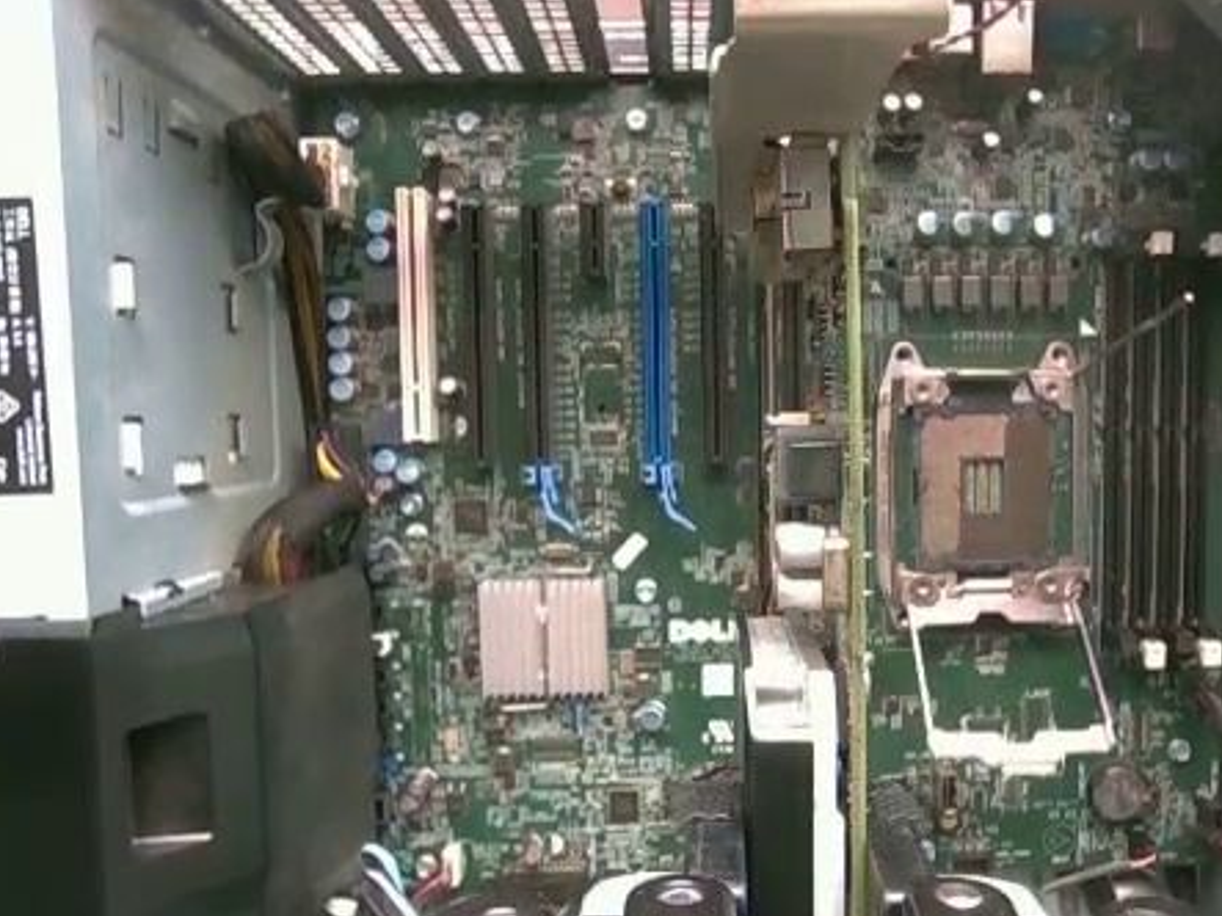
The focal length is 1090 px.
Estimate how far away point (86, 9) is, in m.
0.246
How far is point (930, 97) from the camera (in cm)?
37.9
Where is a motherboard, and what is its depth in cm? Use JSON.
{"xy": [591, 412], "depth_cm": 38.4}
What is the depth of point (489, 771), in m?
0.392
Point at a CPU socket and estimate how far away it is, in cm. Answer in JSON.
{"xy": [972, 440], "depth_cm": 38.7}
